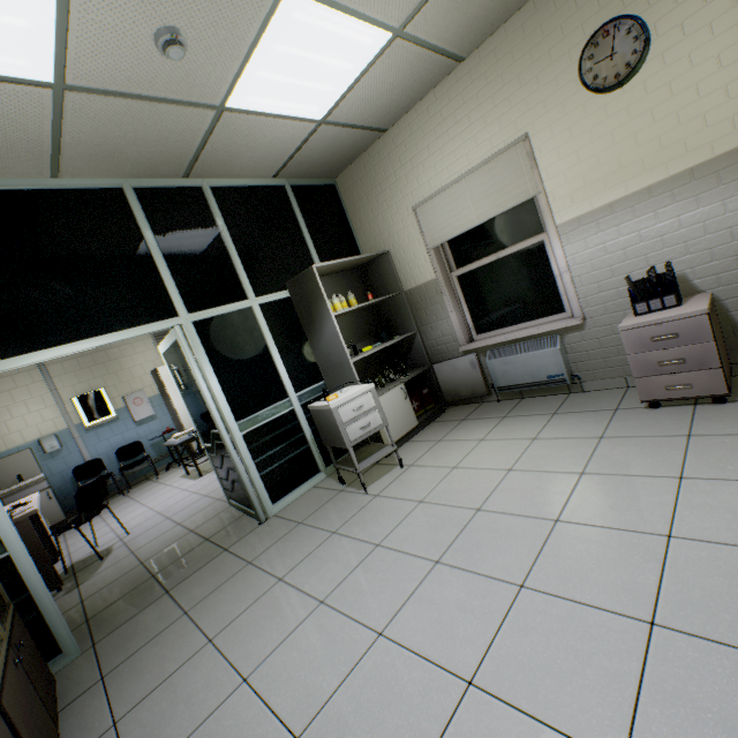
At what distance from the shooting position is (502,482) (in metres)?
2.64

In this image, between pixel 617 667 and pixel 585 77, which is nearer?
pixel 617 667

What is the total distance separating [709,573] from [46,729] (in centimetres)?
291

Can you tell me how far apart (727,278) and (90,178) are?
498 cm

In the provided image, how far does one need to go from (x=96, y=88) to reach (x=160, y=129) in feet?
1.82

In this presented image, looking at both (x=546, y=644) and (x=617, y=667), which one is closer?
(x=617, y=667)

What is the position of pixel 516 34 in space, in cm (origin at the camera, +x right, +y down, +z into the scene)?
(122, -277, 305)

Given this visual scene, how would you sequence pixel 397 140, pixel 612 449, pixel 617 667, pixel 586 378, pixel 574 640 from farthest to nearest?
1. pixel 397 140
2. pixel 586 378
3. pixel 612 449
4. pixel 574 640
5. pixel 617 667

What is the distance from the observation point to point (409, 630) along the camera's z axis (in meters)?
1.73

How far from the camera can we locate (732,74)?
2.37m

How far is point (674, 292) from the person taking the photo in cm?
269

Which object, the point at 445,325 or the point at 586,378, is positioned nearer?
the point at 586,378

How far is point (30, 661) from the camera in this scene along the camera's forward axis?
6.26ft

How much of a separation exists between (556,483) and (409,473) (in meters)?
1.29

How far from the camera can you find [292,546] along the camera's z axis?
2877mm

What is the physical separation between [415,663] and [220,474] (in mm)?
3169

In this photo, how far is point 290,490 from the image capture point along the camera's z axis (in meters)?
3.76

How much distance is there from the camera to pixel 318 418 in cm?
346

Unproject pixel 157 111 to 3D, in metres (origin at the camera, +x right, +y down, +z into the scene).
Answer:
(-1.47, -1.80, 2.57)

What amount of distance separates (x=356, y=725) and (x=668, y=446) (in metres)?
2.31

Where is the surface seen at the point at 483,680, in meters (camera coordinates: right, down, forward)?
(0.43, 1.17, 1.39)

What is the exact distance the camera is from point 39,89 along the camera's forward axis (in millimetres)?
2090

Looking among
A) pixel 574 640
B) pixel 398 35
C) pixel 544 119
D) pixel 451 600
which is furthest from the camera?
pixel 544 119
